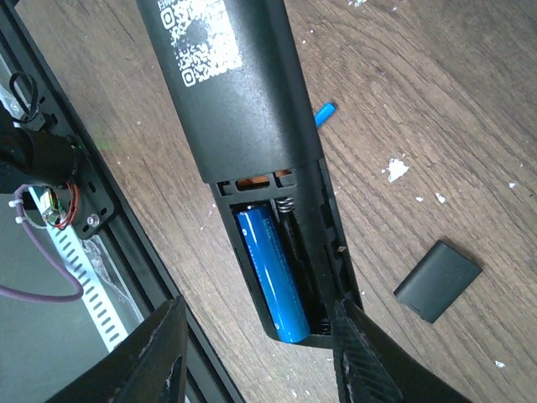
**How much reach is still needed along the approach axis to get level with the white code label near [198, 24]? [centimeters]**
1.7cm.

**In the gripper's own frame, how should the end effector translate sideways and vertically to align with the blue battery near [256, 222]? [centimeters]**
0.5cm to the left, then 2.5cm up.

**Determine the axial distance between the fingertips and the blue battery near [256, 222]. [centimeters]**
1.4cm.

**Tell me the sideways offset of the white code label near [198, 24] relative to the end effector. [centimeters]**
1.8cm to the left.

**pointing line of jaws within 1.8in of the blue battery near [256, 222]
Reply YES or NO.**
YES.

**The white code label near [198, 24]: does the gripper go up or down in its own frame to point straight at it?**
Up.

